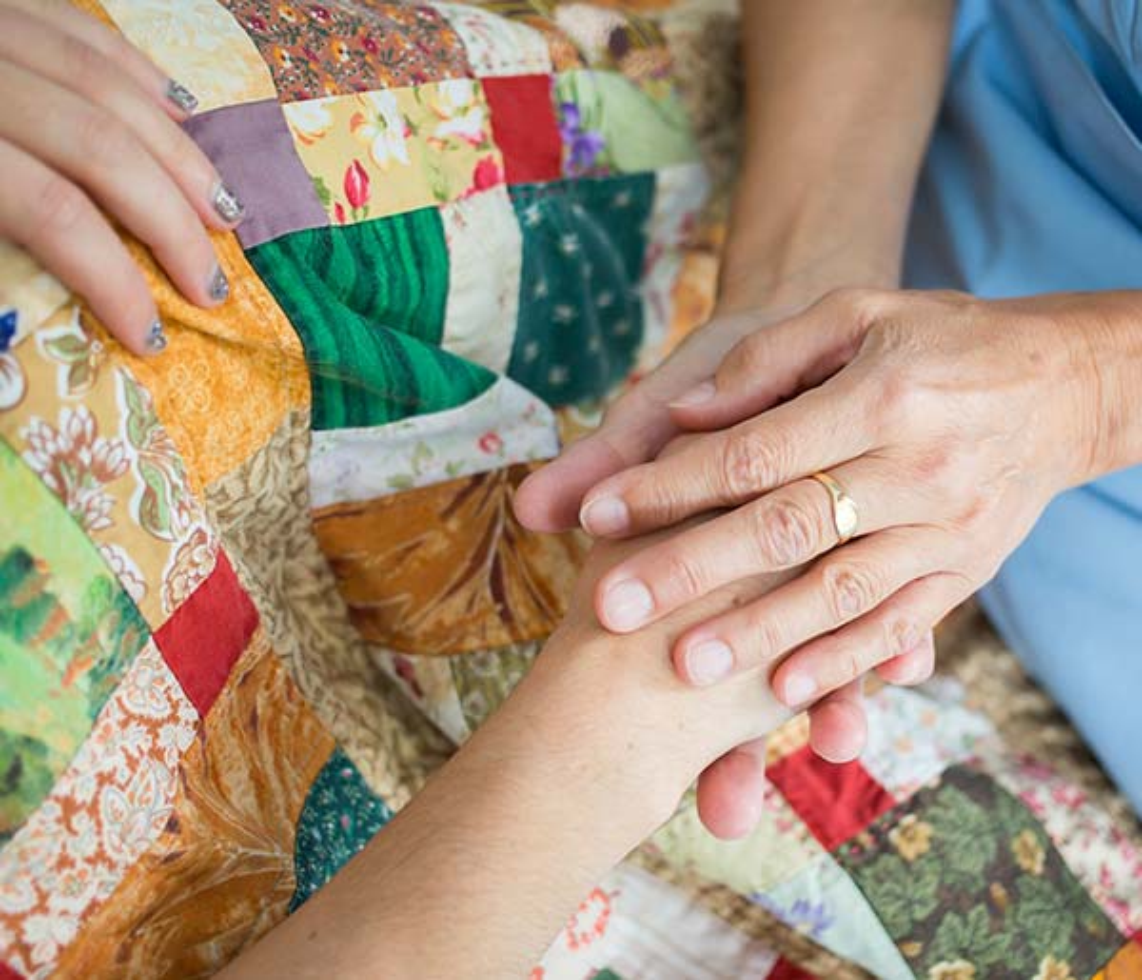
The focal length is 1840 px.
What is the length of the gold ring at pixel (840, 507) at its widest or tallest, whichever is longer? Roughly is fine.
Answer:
2 cm
